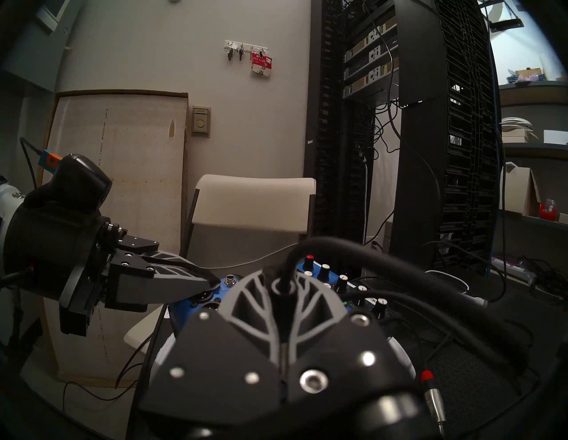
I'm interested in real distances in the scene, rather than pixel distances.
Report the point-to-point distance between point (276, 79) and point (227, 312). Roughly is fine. 123 centimetres
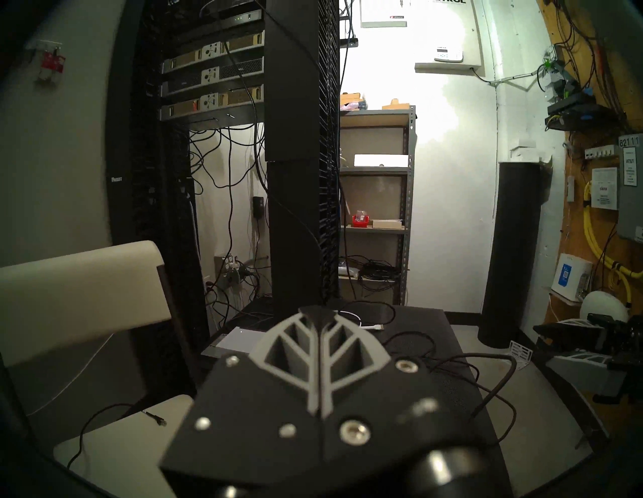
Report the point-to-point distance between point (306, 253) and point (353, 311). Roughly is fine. 20 centimetres
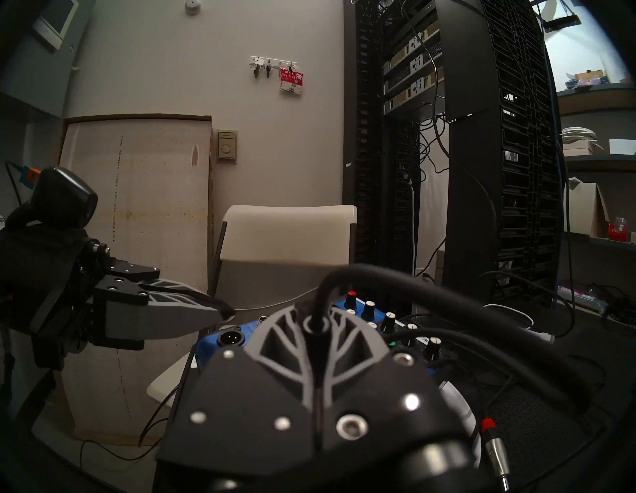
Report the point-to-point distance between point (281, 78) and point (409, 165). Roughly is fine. 72 centimetres
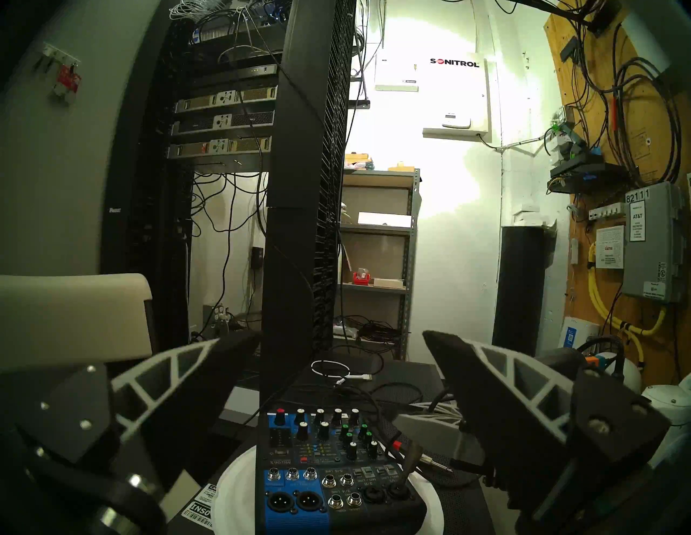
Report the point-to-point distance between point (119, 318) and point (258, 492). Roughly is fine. 60 centimetres
